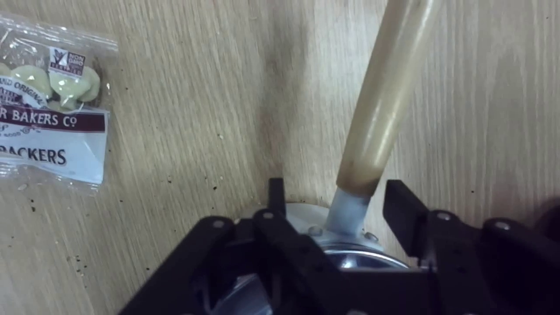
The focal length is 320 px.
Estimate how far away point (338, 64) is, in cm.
23.6
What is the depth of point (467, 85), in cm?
26.3
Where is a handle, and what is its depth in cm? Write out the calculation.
Pixel: (409, 16)
Edges: (362, 86), (409, 101)
Size in the image = sqrt((409 - 362)^2 + (101 - 86)^2) = 49 px
Real size: about 2.4 cm
Depth = focal length * real size / size in the image = 320 * 2.4 / 49 = 15.7 cm
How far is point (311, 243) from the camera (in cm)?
9.8
